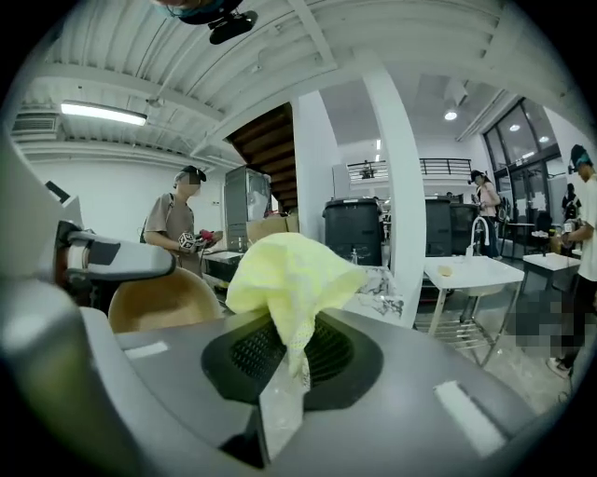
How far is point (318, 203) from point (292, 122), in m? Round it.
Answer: Approximately 1.38 metres.
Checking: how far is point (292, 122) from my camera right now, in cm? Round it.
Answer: Approximately 179 centimetres.
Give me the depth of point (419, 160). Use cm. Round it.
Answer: Approximately 71 centimetres.
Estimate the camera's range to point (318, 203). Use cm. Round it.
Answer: Approximately 170 centimetres.
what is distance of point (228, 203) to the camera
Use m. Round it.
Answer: Approximately 1.98 metres.
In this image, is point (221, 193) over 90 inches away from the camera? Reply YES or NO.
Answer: YES.
